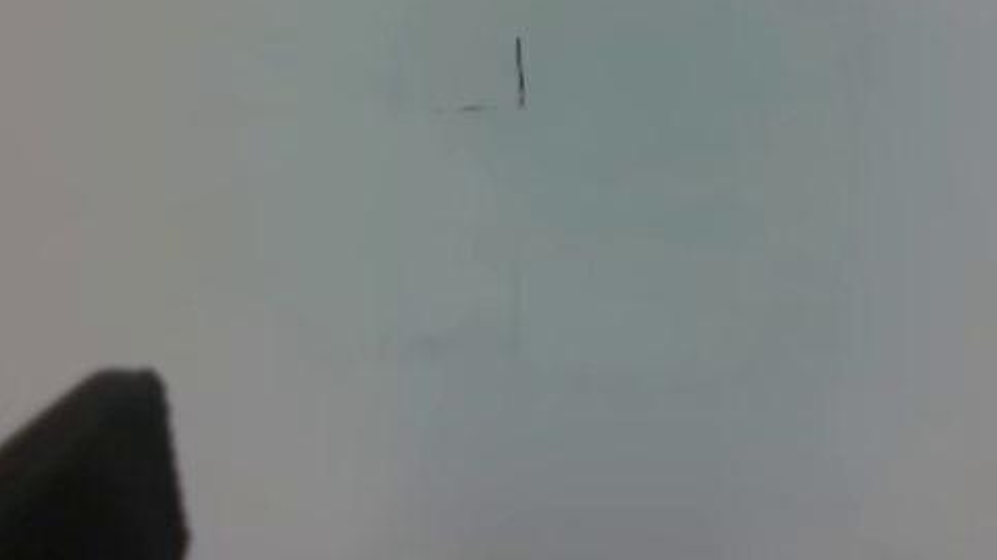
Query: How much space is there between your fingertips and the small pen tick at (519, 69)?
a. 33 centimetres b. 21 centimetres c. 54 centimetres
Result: a
